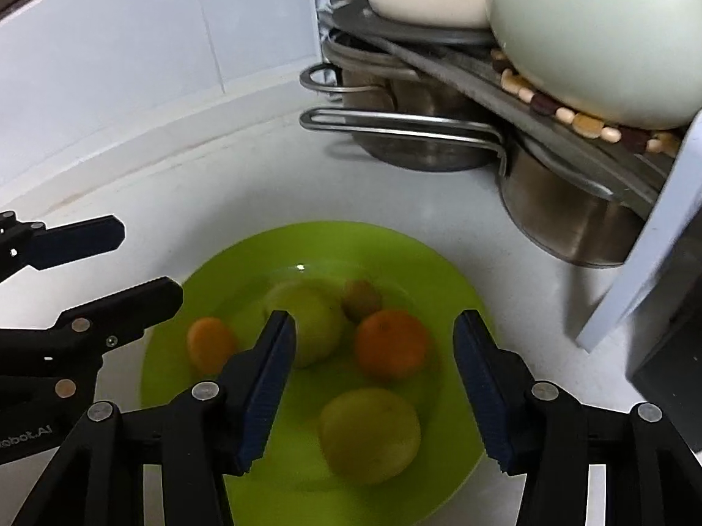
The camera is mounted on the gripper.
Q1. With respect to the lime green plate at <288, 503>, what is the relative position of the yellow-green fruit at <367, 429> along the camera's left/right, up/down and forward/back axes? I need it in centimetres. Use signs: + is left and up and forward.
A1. -4.0, 5.4, -0.2

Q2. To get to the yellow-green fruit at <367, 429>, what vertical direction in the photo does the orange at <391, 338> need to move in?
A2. down

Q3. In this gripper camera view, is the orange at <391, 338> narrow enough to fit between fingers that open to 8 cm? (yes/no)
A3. yes

